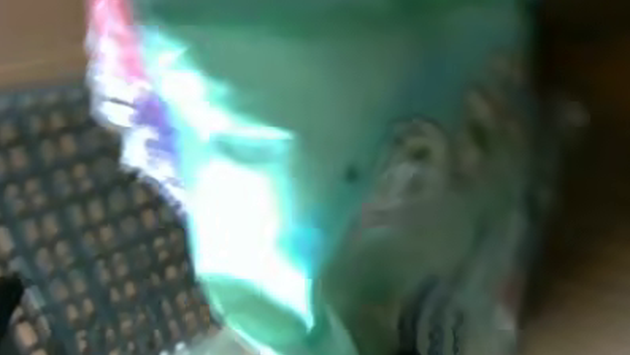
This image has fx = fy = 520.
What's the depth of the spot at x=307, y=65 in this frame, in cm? I'd say 7.2 cm.
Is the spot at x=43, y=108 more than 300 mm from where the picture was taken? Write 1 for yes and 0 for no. 1
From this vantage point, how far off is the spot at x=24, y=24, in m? 0.900 m, roughly.
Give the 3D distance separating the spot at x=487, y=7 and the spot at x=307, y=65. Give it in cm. Around 3.1 cm.
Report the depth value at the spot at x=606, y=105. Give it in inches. Approximately 3.1 in.
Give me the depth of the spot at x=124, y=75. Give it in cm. Around 18.3 cm.
